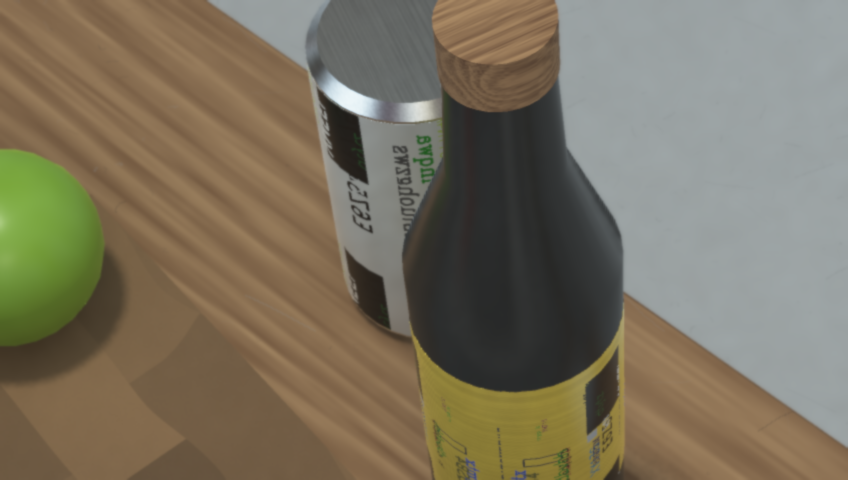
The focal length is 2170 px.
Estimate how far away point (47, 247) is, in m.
0.710
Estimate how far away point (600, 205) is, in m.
0.576
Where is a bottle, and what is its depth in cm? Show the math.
Position in the image: (513, 265)
Opposite edges: (404, 240), (621, 239)
Span in pixels = √((621 − 404)² + (240 − 239)²) = 217 px
Actual span ≈ 5.8 cm
Distance = focal length × actual span ÷ span in pixels = 2170 × 5.8 ÷ 217 = 58.0 cm
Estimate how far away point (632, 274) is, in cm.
162.8
